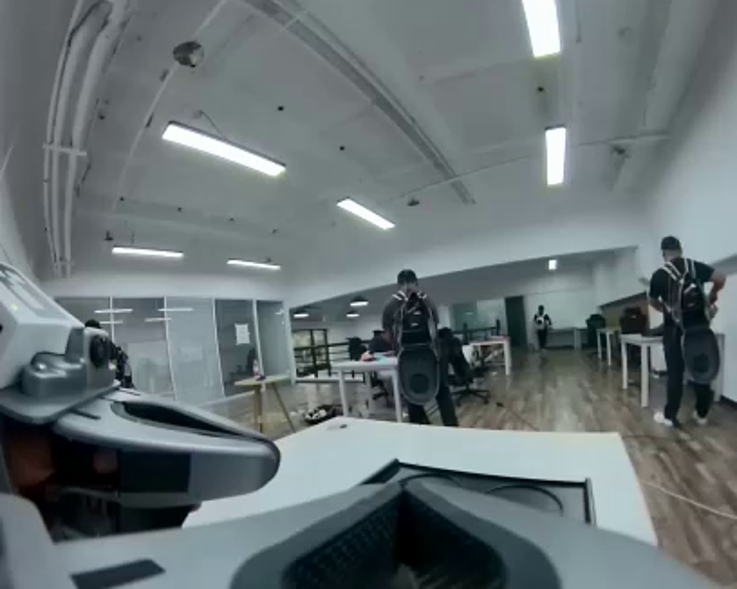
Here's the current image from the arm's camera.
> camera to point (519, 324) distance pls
Roughly 5001 mm.
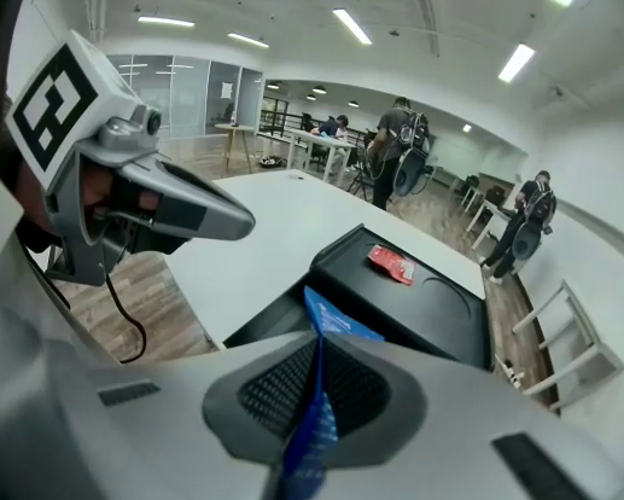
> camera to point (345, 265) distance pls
Roughly 225 mm.
